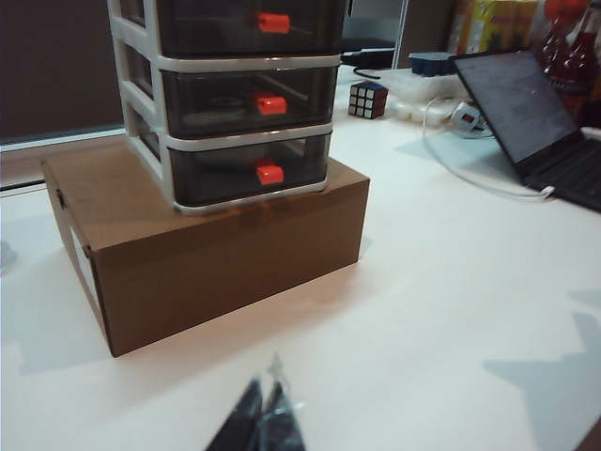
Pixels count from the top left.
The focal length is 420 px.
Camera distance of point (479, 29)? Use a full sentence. Looking through the camera, point (479, 29) is about 38.7 inches away.
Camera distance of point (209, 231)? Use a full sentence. Looking through the camera, point (209, 231) is about 12.1 inches away.
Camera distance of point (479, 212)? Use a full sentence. Looking through the camera, point (479, 212) is about 21.5 inches away.
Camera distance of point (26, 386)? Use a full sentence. Looking through the camera, point (26, 386) is about 11.1 inches away.
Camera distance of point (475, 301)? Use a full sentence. Looking through the camera, point (475, 301) is about 15.4 inches away.
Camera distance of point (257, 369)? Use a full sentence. Looking through the camera, point (257, 369) is about 12.0 inches away.
